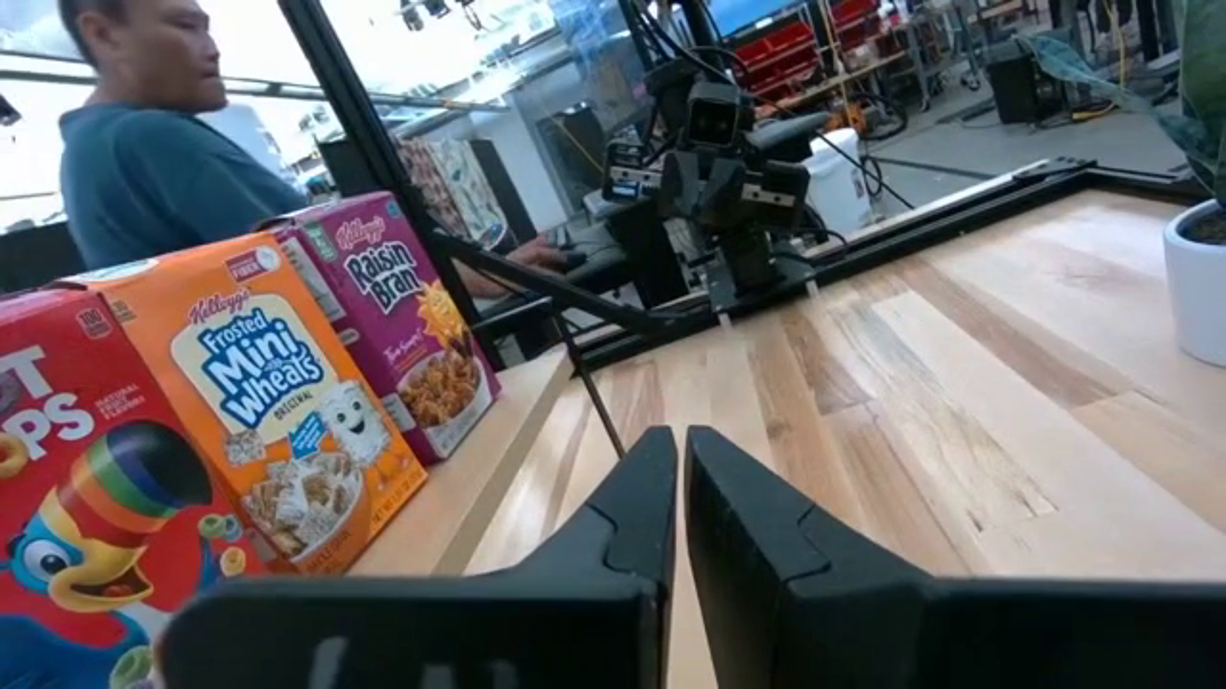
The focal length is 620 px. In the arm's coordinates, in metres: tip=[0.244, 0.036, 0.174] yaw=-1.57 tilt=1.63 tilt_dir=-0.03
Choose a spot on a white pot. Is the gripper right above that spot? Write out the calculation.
White pot: pixel (1194, 259)
Going straight down, the gripper lands: below the picture
Error right in the picture ≈ 0.283 m
Error up in the picture ≈ 0.243 m
Picture right, in the arm's axes = (cos(yaw), sin(yaw)) = (cos(-1.57), sin(-1.57)) = (0.001, -1.000)
Picture up, in the arm's axes = (-sin(yaw), cos(yaw)) = (1.000, 0.001)
Move = error right * picture right + error up * picture up = 0.283 * (0.001, -1.000) + 0.243 * (1.000, 0.001) = (0.243, -0.283) m
New position = tip + move = (0.244, 0.036) + (0.243, -0.283) = (0.487, -0.247) m
Length of the move = sqrt(0.243^2 + (-0.283)^2) = 0.373 m
Lined up (within 0.02 m)? 0.373 >= 0.02, so no
